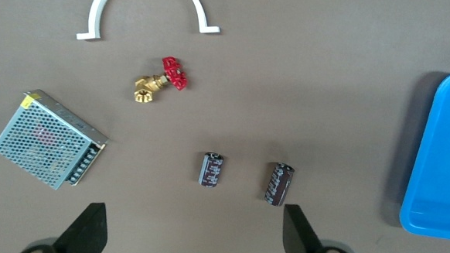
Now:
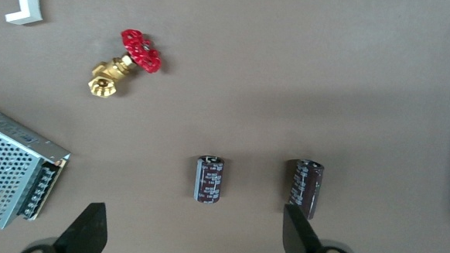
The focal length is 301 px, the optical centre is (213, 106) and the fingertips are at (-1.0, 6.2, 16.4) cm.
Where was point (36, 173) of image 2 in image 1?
[84, 152]
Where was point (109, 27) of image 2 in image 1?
[150, 50]
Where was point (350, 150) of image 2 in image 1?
[316, 158]
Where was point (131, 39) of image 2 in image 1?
[169, 65]
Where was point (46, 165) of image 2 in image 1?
[91, 146]
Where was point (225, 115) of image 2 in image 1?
[228, 124]
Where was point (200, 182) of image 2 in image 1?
[205, 171]
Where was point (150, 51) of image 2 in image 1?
[180, 74]
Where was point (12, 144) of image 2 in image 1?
[71, 129]
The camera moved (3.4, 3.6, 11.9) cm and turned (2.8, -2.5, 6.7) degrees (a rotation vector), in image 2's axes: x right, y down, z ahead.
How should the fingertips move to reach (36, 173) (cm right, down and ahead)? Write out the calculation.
In image 1: (84, 152)
Lens distortion: small
Without the rotation = (84, 152) rotated by (-2.8, 2.5, -6.7) degrees = (105, 180)
Shift in x = 105 - 36 = 69 px
Pixels from centre = 105 - 213 = -108 px
Depth = (focal length * move right - pixels from centre * move ahead) / shift = (301 * 3.4 - (-108) * 11.9) / 69 = (1023.4 - (-1285.2)) / 69 = 2308.6 / 69 = 33.5 cm
Right of the camera: about -19.9 cm
Down from the camera: about 7.5 cm
Offset = (right, down, depth) - fingertips = (-19.9, 7.5, 33.5) - (-1.0, 6.2, 16.4) = (-18.9, 1.3, 17.1) cm
Between the fingers? no
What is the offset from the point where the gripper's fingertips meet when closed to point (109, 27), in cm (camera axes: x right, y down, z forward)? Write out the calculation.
In image 1: (150, 50)
Lens distortion: small
Without the rotation = (150, 50) rotated by (-2.8, 2.5, -6.7) degrees = (159, 72)
Shift in x = 159 - 109 = 50 px
Pixels from centre = 159 - 213 = -54 px
Depth = (focal length * move right - pixels from centre * move ahead) / shift = (301 * 3.4 - (-54) * 11.9) / 50 = (1023.4 - (-642.6)) / 50 = 1666 / 50 = 33.3 cm
Right of the camera: about -11.6 cm
Down from the camera: about -8.8 cm
Offset = (right, down, depth) - fingertips = (-11.6, -8.8, 33.3) - (-1.0, 6.2, 16.4) = (-10.6, -15.0, 16.9) cm
Between the fingers? no
